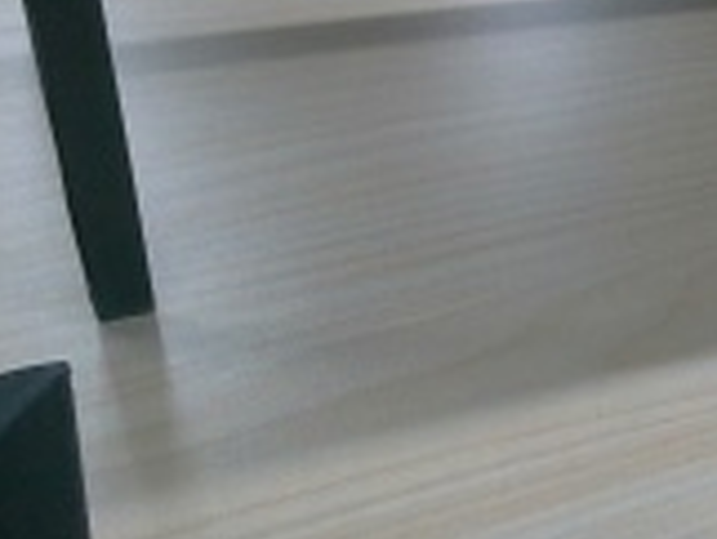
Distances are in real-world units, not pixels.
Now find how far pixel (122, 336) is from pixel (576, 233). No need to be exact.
Approximately 10 cm
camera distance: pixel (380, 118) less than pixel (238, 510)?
No
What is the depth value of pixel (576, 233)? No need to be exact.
Approximately 22 cm
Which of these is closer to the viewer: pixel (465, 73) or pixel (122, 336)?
Pixel (122, 336)
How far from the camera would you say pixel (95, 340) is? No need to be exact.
Approximately 18 cm
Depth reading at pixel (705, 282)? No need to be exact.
Approximately 20 cm
